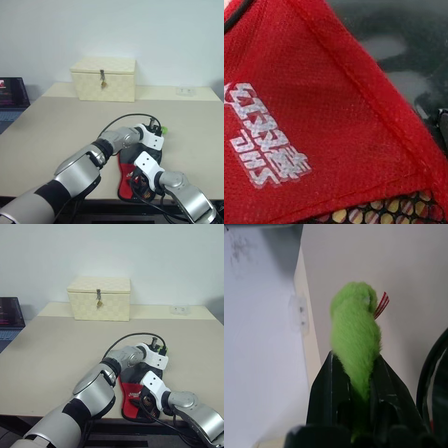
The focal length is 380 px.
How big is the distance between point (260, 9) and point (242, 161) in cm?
4.6

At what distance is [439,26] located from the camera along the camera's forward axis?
117 mm

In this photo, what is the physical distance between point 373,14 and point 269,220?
0.07 metres

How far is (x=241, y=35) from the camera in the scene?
0.11m

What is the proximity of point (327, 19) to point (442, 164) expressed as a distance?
0.05m

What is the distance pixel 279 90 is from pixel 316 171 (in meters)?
0.03

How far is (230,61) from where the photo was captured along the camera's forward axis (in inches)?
4.16

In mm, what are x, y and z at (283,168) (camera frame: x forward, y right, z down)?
(97, -13, 14)

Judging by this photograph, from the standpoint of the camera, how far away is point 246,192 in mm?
93

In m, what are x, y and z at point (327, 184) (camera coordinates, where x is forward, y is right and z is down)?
(0.096, -0.003, 0.018)

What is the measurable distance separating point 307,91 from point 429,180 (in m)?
0.04

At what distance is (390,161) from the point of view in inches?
3.97

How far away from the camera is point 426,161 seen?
10.0cm

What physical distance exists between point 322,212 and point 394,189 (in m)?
0.02

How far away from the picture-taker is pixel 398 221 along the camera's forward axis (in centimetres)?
9.7

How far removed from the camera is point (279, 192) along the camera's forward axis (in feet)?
0.31

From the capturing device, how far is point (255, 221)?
0.09 meters

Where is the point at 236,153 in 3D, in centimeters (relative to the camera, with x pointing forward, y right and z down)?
(9.7, -2.6, 1.1)
